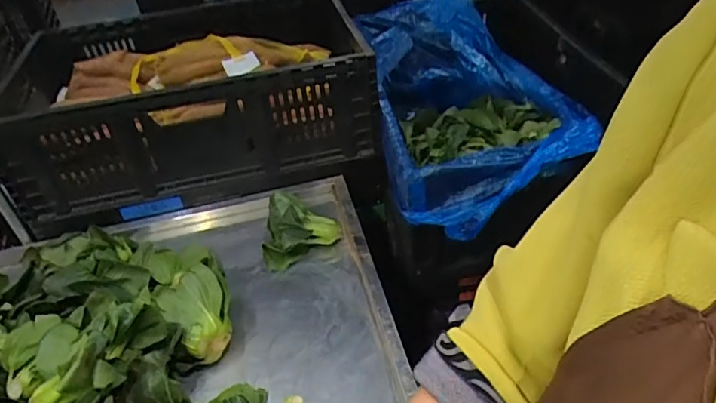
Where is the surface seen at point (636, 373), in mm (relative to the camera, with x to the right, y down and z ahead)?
(108, 66, 204)

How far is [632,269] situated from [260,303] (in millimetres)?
597

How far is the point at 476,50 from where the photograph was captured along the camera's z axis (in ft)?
3.626

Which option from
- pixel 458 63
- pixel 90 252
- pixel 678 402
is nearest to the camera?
pixel 678 402

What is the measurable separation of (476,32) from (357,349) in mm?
731

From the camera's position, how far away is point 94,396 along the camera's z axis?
0.476 meters

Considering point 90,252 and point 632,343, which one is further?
point 90,252

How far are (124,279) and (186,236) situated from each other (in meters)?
0.178

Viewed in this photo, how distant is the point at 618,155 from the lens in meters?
0.253

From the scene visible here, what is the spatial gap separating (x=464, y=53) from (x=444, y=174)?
49.0 centimetres

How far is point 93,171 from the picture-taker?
0.828m

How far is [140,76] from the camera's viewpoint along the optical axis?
3.159 ft

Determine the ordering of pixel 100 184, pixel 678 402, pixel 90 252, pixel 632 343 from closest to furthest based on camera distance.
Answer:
pixel 678 402 < pixel 632 343 < pixel 90 252 < pixel 100 184

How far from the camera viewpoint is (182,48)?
0.934m

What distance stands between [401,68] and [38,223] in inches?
28.24

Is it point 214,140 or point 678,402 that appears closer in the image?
point 678,402

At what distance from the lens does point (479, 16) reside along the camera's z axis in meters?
1.139

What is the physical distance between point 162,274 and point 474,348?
1.768ft

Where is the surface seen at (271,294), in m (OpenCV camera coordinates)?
(-0.124, 0.134, 0.758)

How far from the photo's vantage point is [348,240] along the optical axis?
81.6 cm

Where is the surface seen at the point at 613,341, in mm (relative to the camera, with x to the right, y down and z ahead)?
(107, 59, 221)

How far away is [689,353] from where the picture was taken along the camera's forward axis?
0.184 meters

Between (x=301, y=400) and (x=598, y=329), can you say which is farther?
(x=301, y=400)
